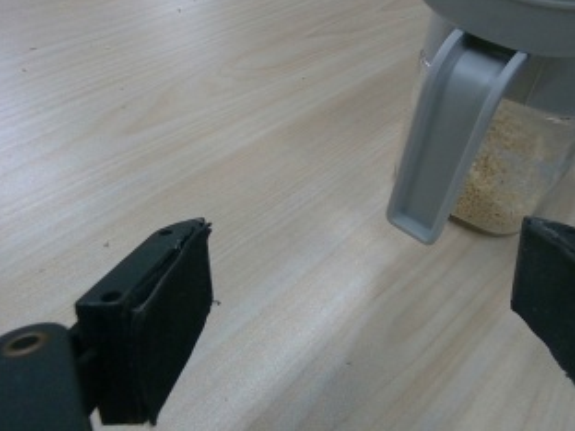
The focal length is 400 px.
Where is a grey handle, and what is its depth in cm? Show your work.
Pixel: (474, 67)
Edges: (414, 118), (476, 149)
Size in the image = sqrt((476 - 414)^2 + (149 - 118)^2) = 69 px
Real size: about 2.2 cm
Depth = focal length * real size / size in the image = 400 * 2.2 / 69 = 12.8 cm
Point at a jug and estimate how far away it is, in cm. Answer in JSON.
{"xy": [537, 52], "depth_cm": 10.6}
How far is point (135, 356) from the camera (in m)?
0.062
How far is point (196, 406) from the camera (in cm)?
12.7
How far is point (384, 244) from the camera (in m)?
0.176
